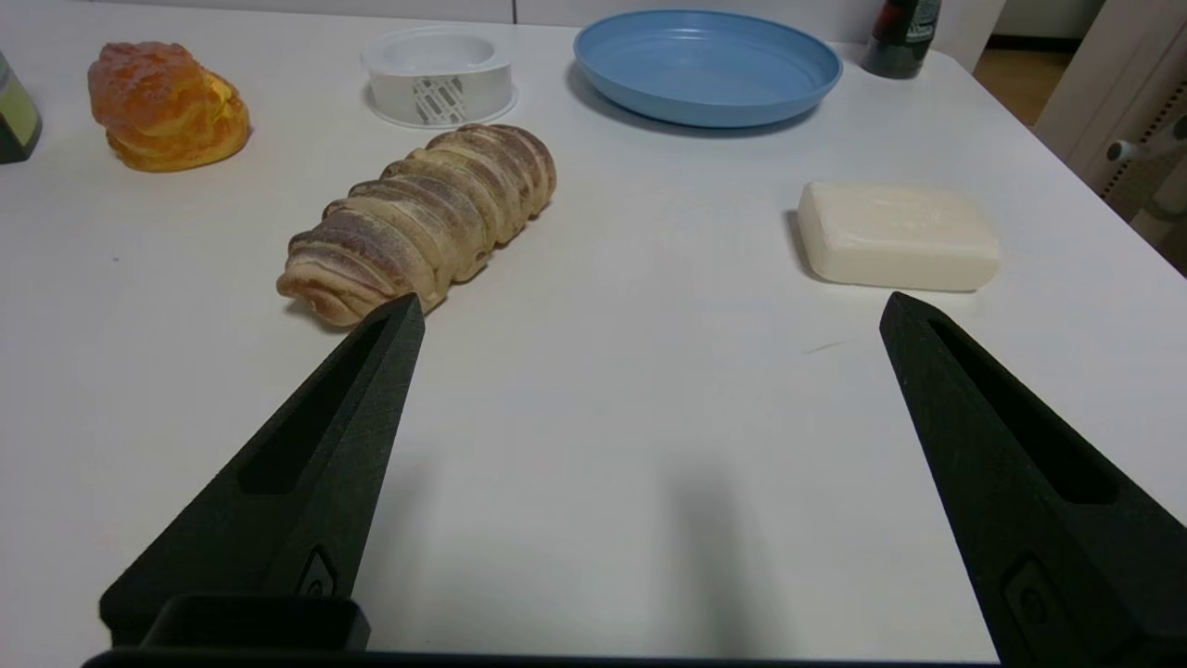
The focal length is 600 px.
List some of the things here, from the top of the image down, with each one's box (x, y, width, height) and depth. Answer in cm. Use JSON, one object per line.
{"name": "blue plate", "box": [574, 10, 268, 118], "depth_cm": 48.8}
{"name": "white plastic container", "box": [362, 26, 155, 103], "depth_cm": 38.0}
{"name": "brown braided bread", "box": [276, 124, 280, 202], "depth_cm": 25.9}
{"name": "white soap bar", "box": [798, 182, 202, 109], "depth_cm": 28.3}

